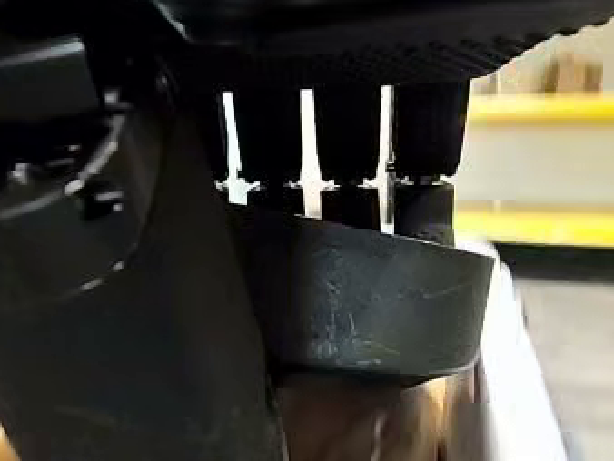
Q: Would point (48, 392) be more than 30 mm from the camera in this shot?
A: yes
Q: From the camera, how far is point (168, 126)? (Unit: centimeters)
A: 6.0 cm
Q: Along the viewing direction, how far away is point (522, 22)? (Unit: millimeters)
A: 64 mm
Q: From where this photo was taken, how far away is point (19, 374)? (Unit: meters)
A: 0.062 m
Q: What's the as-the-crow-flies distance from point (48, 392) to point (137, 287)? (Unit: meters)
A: 0.018 m
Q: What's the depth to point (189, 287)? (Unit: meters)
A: 0.061 m
